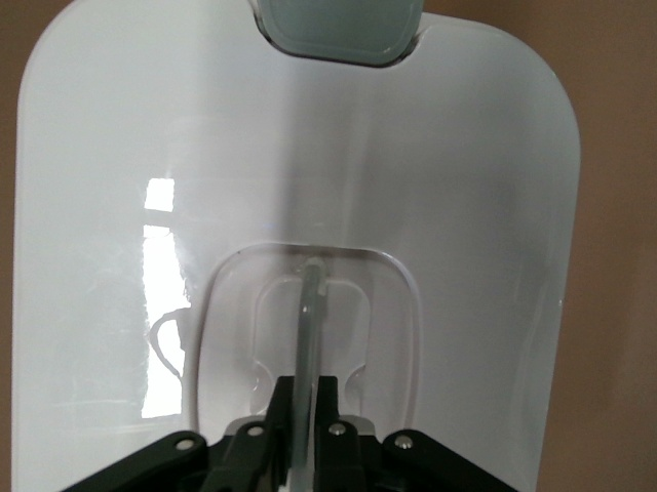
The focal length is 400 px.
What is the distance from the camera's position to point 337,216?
0.692 ft

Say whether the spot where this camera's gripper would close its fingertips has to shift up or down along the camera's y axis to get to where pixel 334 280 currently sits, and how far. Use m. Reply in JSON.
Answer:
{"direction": "up", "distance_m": 0.046}

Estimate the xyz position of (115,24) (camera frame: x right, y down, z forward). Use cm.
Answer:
(-9.8, -10.3, 18.0)

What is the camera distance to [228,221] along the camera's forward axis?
0.201 metres

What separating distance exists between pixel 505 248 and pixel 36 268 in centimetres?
24.6

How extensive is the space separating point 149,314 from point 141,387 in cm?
3.9

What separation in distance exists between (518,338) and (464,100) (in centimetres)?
14.6

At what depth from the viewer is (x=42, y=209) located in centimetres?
18.4

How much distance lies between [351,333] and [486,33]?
7.06 inches

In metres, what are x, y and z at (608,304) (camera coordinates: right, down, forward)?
(0.239, 0.047, 0.341)

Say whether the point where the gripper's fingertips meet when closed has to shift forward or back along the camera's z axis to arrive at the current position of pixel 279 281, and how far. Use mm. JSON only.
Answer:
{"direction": "forward", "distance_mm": 44}

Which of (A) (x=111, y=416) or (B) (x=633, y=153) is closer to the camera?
(A) (x=111, y=416)

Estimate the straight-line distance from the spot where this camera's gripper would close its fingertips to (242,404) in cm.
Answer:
6.0

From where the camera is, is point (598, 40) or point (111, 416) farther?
point (598, 40)

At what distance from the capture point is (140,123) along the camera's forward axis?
0.618 ft

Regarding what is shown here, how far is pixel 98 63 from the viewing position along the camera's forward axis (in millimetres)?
181

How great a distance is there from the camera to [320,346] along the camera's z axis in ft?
0.719

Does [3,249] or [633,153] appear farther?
[633,153]

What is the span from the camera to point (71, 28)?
17.7 centimetres

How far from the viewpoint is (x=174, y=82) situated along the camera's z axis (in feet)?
0.618

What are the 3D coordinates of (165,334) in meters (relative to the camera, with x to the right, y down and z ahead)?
(-0.085, 0.043, 0.202)

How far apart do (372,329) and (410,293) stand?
3.0 cm

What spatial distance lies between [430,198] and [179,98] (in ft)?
0.454

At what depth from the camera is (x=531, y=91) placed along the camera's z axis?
0.224m

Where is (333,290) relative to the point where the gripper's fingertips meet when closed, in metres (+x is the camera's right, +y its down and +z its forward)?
(0.011, -0.040, 0.053)
